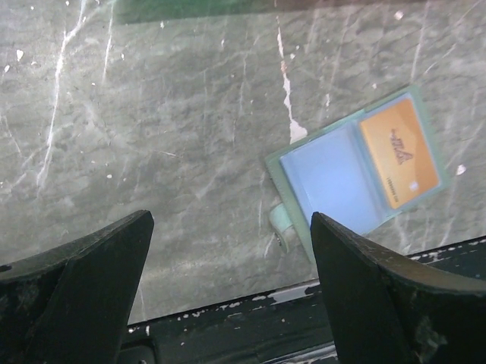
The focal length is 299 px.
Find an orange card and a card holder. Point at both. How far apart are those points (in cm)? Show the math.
Orange card: at (398, 151), depth ~ 26.4 cm
Card holder: at (330, 183), depth ~ 25.1 cm
Difference in the image plane ~ 7.1 cm
Depth difference = 26.4 - 25.1 = 1.3 cm
Distance = sqrt(difference in the image plane**2 + depth difference**2) = sqrt(7.1**2 + 1.3**2) = 7.2 cm
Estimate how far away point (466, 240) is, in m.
0.299
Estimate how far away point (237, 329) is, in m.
0.251
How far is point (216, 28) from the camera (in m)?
0.232
